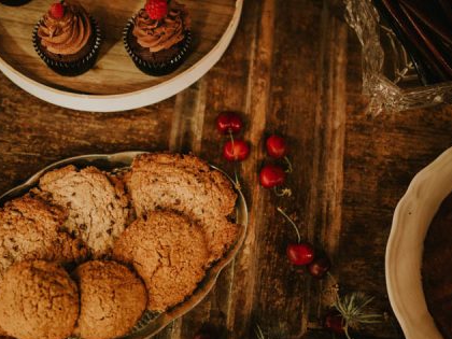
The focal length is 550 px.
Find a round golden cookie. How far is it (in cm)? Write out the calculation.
Location: (165, 256)
Opposite edges: (147, 214), (183, 299)
Span in pixels = √((183 - 147)² + (299 - 214)²) = 92 px
Physical span ≈ 8.8 cm
Depth = focal length · physical span / span in pixels = 550 · 8.8 / 92 = 52.6 cm
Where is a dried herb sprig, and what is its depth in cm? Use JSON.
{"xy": [365, 316], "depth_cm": 55.0}
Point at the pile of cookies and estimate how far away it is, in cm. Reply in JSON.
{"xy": [93, 250], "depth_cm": 53.8}
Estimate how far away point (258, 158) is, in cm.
60.4
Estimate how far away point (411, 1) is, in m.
0.533
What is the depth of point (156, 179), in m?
0.549
